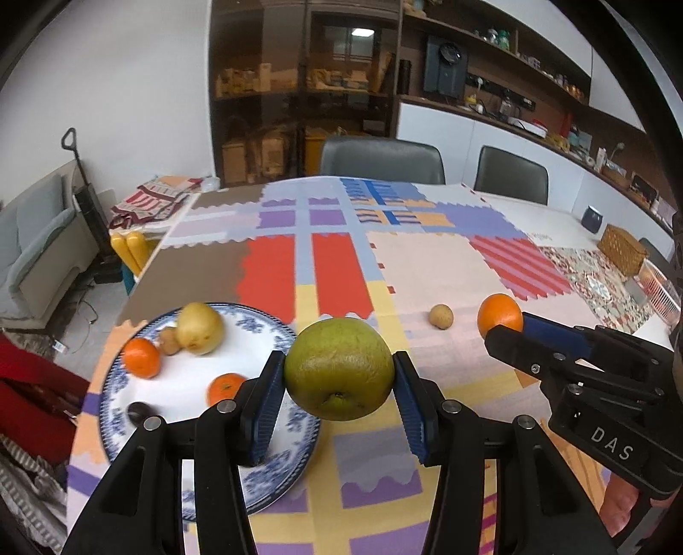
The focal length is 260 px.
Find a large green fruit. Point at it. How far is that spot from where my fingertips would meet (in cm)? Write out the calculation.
Where the fingertips would meet: at (338, 359), depth ≈ 13.1 cm
Large green fruit: at (337, 365), depth ≈ 9.7 cm
Forward = object depth - fingertip depth = 9.7 - 13.1 = -3.4 cm
Right of the fingertips ≈ 0.0 cm
Down from the fingertips ≈ -0.6 cm
Distance = sqrt(forward^2 + right^2 + down^2) = sqrt((-3.4)^2 + 0.0^2 + (-0.6)^2) = 3.5 cm
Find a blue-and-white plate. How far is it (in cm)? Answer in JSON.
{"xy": [176, 392], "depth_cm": 19.1}
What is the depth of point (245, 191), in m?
0.55
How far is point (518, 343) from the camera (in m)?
0.12
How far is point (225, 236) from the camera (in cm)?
39.3
